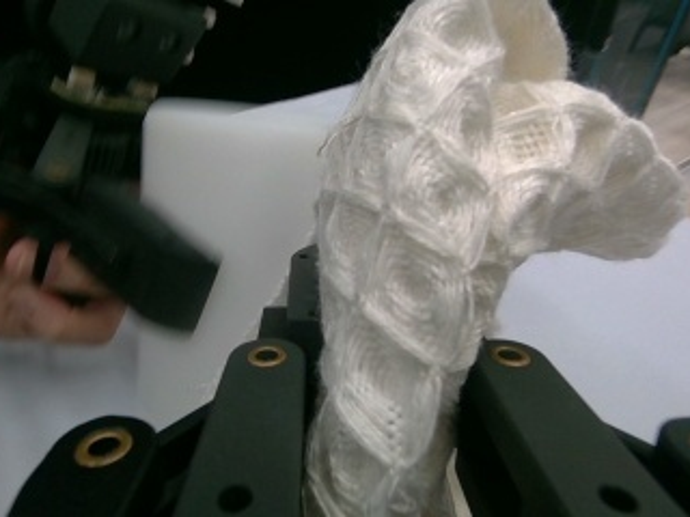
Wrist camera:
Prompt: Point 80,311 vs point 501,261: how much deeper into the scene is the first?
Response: 5.2 in.

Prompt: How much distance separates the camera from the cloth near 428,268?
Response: 2.5 in.

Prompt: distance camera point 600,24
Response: 48.5 in.

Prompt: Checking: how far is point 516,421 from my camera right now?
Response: 2.4 in.

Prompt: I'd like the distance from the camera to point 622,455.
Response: 2.2 in.

